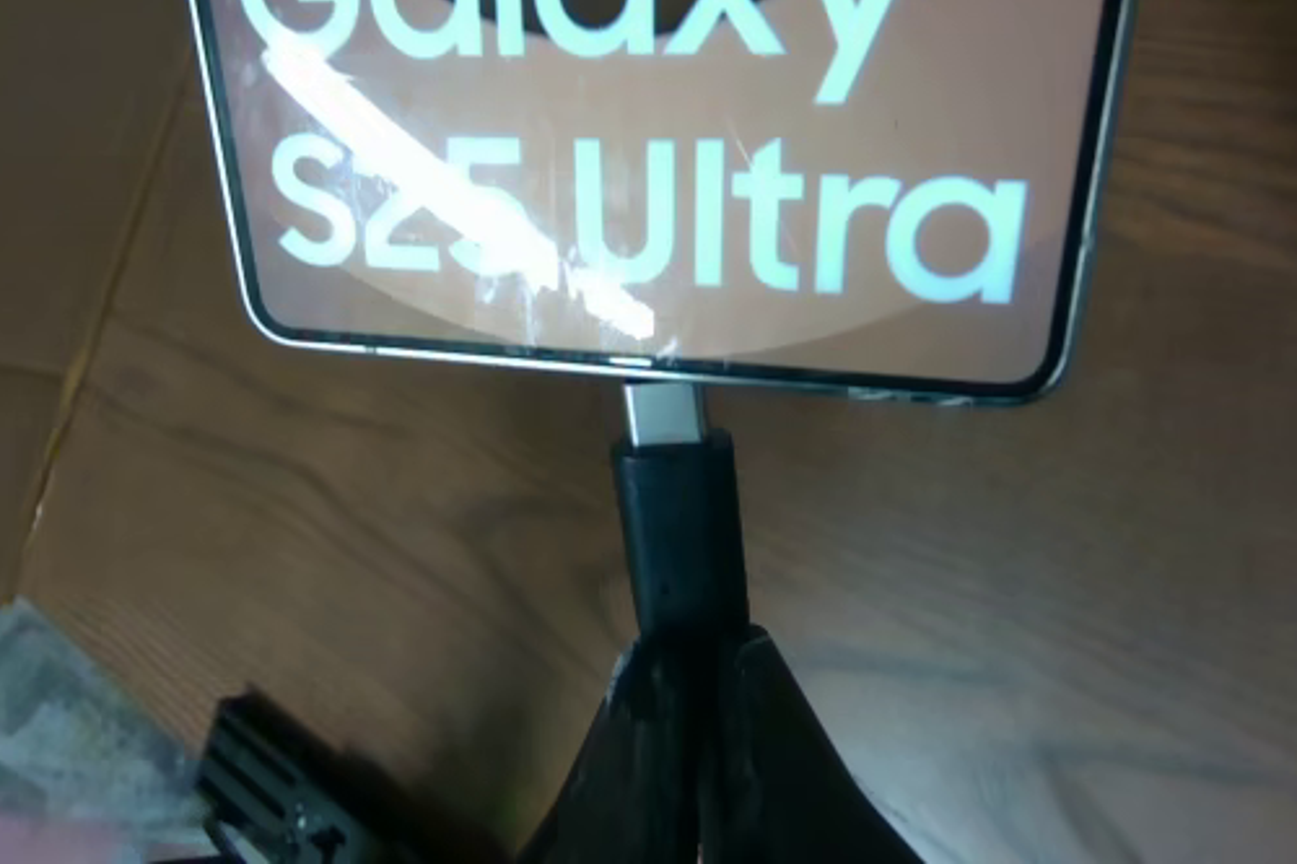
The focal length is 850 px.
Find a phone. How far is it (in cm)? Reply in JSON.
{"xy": [691, 154], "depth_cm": 7.0}
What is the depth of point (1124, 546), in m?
0.323
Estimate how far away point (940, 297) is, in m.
0.070
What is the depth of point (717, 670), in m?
0.084
